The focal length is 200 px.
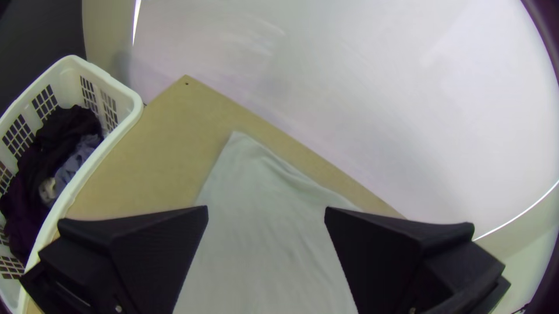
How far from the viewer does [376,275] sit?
0.059 metres

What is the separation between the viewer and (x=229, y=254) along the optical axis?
274mm

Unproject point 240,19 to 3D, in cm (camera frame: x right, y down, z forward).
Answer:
(-6.0, -33.7, 39.0)

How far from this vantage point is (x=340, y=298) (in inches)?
11.82

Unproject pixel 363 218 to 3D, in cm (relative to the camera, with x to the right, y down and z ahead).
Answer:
(4.0, 2.4, 7.3)

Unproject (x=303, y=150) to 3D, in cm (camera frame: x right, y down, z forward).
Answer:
(8.4, -2.2, 44.3)

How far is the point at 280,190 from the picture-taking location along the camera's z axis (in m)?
0.369

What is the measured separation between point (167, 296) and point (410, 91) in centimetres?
53.2

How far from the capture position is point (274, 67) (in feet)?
1.511

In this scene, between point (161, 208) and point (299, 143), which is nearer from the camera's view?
point (161, 208)

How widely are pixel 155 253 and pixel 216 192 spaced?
0.860 ft

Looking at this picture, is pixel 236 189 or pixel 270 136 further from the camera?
pixel 270 136

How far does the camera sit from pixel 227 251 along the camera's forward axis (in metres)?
0.276

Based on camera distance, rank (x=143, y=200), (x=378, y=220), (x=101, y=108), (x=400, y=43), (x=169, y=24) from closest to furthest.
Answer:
(x=378, y=220), (x=143, y=200), (x=400, y=43), (x=101, y=108), (x=169, y=24)

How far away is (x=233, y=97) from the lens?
57.2cm

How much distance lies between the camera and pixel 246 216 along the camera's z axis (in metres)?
0.317

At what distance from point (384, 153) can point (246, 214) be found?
43.5 centimetres

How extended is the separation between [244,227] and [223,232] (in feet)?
0.115

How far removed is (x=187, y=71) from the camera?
55.4 centimetres

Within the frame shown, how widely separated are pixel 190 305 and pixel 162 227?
0.240 metres

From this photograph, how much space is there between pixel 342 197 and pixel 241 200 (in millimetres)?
236

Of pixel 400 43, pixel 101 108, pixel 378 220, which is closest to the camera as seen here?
pixel 378 220

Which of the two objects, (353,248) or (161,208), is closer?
(353,248)
